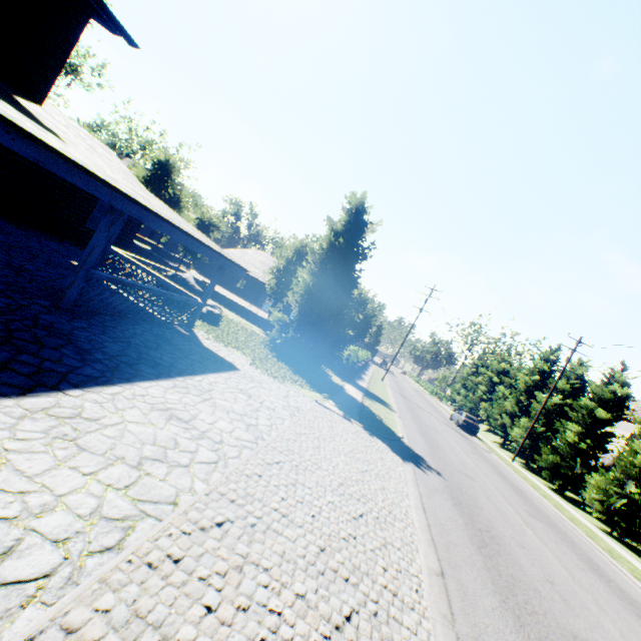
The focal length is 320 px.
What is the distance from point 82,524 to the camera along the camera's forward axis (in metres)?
2.87

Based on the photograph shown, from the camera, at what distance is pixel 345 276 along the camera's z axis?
672 inches

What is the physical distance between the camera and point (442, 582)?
194 inches

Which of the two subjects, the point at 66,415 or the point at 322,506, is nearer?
the point at 66,415

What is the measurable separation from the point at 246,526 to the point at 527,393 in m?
38.6

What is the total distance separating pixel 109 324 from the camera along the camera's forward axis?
26.2 feet

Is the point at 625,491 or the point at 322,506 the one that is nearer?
the point at 322,506

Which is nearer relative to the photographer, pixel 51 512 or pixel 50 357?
pixel 51 512

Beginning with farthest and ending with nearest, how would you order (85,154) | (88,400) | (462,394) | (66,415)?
1. (462,394)
2. (85,154)
3. (88,400)
4. (66,415)

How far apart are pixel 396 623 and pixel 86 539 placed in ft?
11.1

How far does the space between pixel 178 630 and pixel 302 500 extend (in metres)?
2.72

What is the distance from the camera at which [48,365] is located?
4.92 meters

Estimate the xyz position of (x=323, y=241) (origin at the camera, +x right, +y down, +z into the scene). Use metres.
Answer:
(0.13, -4.17, 17.02)

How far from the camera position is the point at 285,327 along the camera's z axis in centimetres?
1703

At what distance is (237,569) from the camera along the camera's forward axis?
3.22 metres

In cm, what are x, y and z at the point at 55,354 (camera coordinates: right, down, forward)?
(-440, 56, 533)

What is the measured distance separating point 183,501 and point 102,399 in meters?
2.20

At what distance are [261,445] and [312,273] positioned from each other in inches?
491

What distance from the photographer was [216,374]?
867 cm

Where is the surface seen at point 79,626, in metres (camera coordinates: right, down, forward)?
(-1.64, 2.08, 2.18)

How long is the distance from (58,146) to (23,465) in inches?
197

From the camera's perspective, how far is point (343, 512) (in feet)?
17.1

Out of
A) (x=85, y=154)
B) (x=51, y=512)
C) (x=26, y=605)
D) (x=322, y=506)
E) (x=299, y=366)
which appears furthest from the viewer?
(x=299, y=366)
